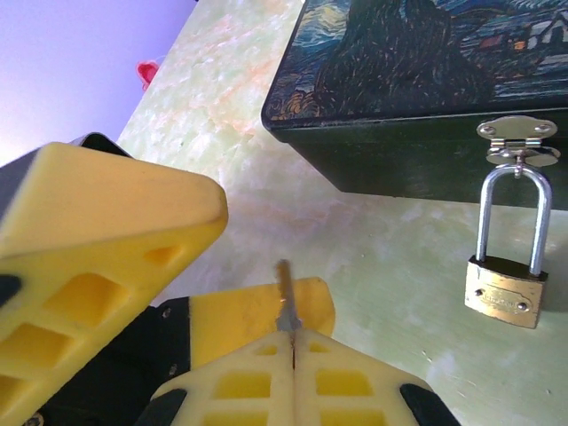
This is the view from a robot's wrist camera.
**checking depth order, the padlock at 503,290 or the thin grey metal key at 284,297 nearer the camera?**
thin grey metal key

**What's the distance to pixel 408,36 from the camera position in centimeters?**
15.0

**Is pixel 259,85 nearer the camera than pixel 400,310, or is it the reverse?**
pixel 400,310

